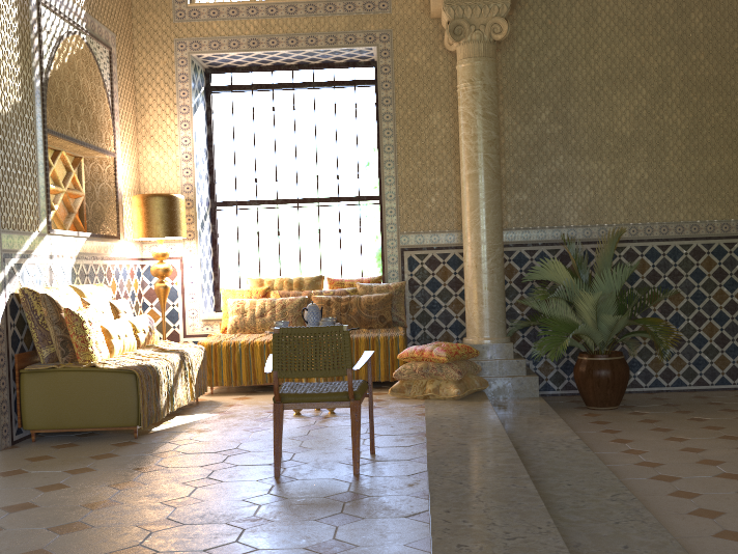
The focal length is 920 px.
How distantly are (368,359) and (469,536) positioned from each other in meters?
2.53

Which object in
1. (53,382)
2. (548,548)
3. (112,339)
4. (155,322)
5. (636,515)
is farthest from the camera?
(155,322)

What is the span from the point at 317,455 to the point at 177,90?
25.1 feet

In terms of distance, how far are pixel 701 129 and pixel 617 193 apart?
156 cm

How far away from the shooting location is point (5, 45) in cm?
964

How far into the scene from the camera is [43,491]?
23.9ft

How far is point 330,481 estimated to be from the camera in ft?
23.5

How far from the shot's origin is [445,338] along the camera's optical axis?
543 inches

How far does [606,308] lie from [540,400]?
4.92 feet

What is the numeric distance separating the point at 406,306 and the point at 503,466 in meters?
6.47

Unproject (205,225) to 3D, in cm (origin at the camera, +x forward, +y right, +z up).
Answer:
(1452, -256, 80)

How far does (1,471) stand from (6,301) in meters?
1.99

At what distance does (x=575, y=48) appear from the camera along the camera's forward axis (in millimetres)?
13638

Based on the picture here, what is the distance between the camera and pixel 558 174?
13.7 meters

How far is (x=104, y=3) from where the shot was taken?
12.8m

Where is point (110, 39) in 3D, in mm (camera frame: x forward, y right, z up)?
(12941, -3592, 3292)

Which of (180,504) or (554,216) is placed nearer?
(180,504)

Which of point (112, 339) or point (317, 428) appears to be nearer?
point (317, 428)

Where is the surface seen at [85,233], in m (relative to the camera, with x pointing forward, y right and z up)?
(11.62, -3.55, 0.54)

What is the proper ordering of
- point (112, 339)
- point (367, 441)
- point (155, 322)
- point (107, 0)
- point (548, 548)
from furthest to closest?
point (155, 322)
point (107, 0)
point (112, 339)
point (367, 441)
point (548, 548)

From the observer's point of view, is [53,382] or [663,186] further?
[663,186]

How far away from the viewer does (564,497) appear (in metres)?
7.09

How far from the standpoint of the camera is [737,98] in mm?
13518
